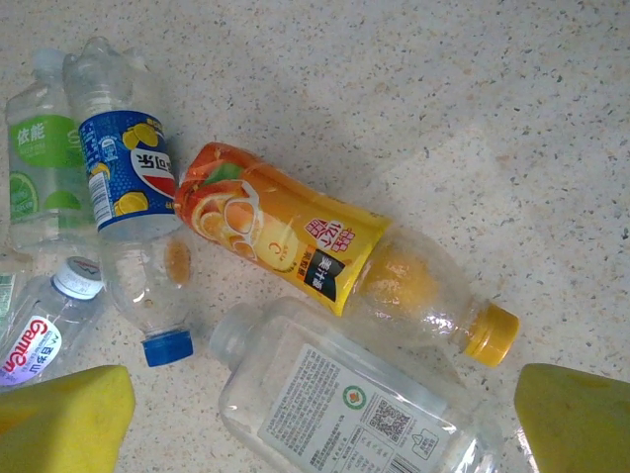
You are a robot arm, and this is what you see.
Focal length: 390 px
Question: How far does the spot at pixel (92, 407) lie from the point of view of this shot (inches)? Reply in plain English.
Answer: The depth is 3.0 inches.

Question: How far does the white label seen at (365, 415) lie from the point of view of this shot (inches)? Reply in plain English.
Answer: The depth is 7.7 inches.

Question: How far does the orange juice bottle seen at (285, 232) lie from the point of view of this shot (inches)? Reply in plain English.
Answer: The depth is 8.3 inches.

Question: How far does the spot at pixel (381, 66) lie from the point of view of this shot (inches)? Reply in plain English.
Answer: The depth is 10.4 inches.

